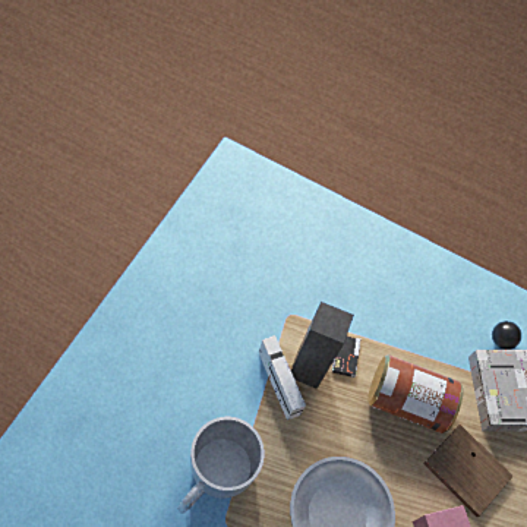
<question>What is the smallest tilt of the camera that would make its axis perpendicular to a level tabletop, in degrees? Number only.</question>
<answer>30</answer>
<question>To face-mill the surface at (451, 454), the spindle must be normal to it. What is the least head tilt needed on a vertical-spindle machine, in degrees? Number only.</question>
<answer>0</answer>
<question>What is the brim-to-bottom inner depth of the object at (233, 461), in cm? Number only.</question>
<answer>7.6</answer>
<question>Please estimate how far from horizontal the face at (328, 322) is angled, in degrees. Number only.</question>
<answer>0</answer>
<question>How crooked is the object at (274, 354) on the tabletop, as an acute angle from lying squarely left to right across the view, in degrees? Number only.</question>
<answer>68</answer>
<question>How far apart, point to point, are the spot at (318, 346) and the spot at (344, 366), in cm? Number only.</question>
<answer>14.2</answer>
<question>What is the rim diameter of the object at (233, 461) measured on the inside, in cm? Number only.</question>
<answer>8.1</answer>
